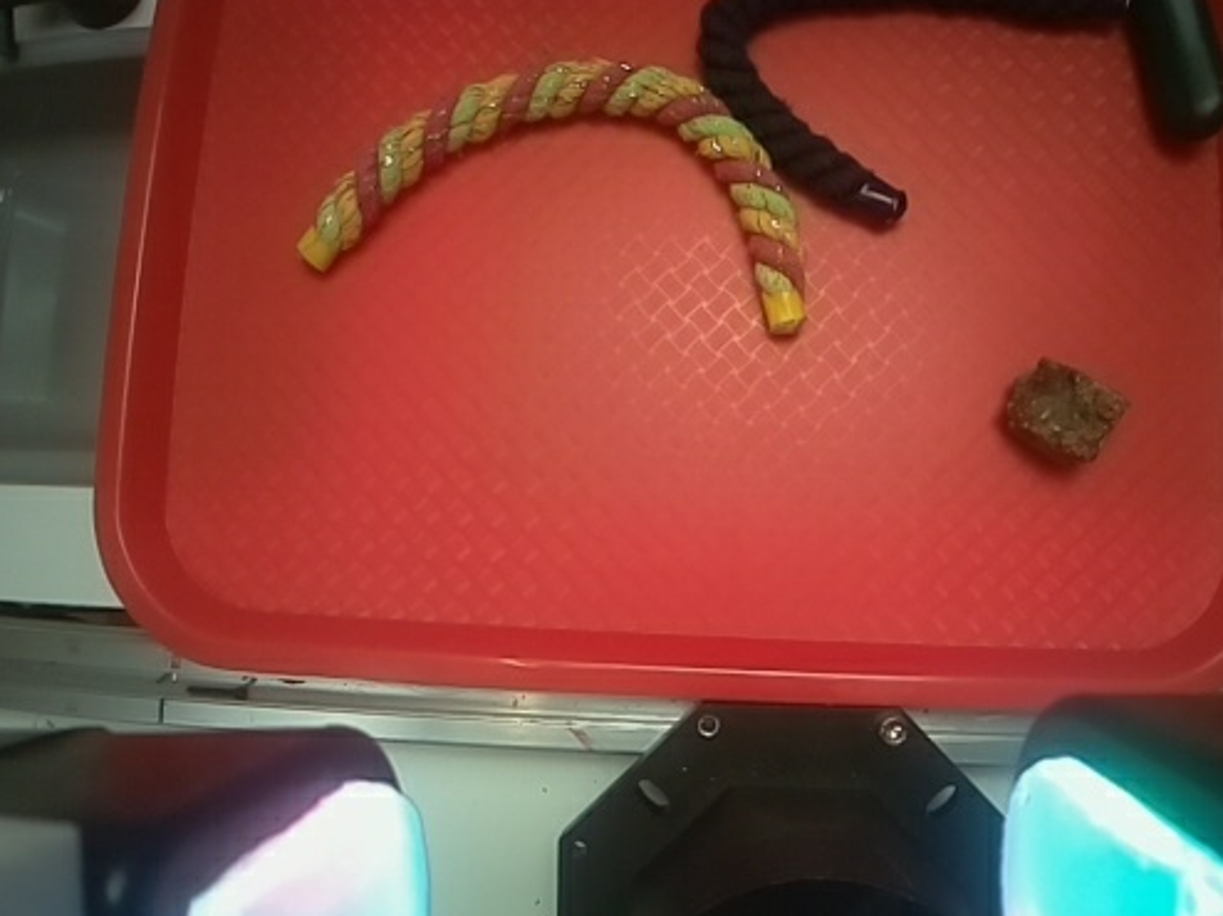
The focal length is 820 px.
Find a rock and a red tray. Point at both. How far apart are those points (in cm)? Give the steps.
Rock: at (1068, 412), depth ≈ 26.4 cm
Red tray: at (682, 610), depth ≈ 28.1 cm
Offset across the image ≈ 14.3 cm
Depth offset = 28.1 - 26.4 = 1.7 cm
Distance = √(offset across the image² + depth offset²) = √(14.3² + 1.7²) = 14.4 cm
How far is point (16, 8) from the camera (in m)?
0.314
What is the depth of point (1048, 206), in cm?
28.2
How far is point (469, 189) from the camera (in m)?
0.292
